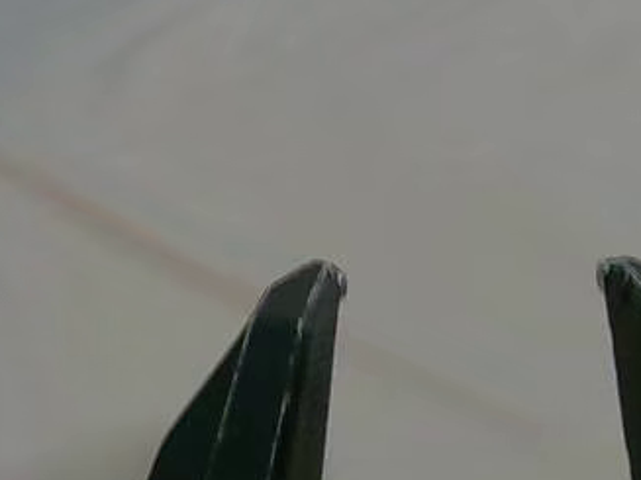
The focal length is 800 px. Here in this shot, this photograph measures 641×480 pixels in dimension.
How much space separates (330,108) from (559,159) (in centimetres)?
14.2

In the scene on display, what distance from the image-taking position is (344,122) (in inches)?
19.11

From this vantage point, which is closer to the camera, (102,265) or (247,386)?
(247,386)

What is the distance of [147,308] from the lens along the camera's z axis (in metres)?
0.434

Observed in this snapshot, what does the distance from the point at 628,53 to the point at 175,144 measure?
290 mm

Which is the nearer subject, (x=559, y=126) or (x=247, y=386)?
(x=247, y=386)

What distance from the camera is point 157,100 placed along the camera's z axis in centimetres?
50.7

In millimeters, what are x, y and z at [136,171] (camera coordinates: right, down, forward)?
(-106, -41, 480)

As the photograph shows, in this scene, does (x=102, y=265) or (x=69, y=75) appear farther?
(x=69, y=75)

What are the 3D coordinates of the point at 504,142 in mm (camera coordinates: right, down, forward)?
(109, -58, 465)

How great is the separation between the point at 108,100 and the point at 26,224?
9.3 cm

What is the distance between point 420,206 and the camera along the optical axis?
0.448 metres

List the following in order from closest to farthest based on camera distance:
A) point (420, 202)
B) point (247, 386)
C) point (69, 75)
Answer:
point (247, 386) → point (420, 202) → point (69, 75)

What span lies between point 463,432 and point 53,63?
0.348m

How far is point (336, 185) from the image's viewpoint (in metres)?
0.461

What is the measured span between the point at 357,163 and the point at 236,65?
112 mm

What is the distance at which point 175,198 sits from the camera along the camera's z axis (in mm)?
467

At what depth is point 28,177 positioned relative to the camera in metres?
0.486

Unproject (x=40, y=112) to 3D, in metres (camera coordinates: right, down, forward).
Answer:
(-0.170, -0.079, 0.511)

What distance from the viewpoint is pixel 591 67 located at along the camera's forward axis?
1.608 ft

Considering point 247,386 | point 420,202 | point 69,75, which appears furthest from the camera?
point 69,75

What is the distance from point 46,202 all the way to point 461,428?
0.868ft

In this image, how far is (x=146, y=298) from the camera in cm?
43.8
